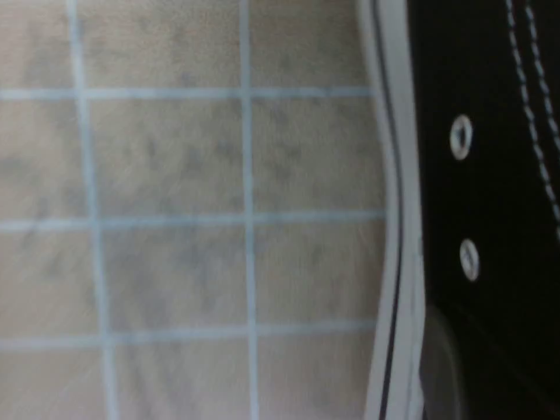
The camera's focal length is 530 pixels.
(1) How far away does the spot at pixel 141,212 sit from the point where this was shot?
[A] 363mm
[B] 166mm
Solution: [B]
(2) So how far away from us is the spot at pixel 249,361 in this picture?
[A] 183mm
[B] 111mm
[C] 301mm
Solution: [A]
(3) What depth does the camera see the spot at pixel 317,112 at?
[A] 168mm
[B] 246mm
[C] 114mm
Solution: [A]
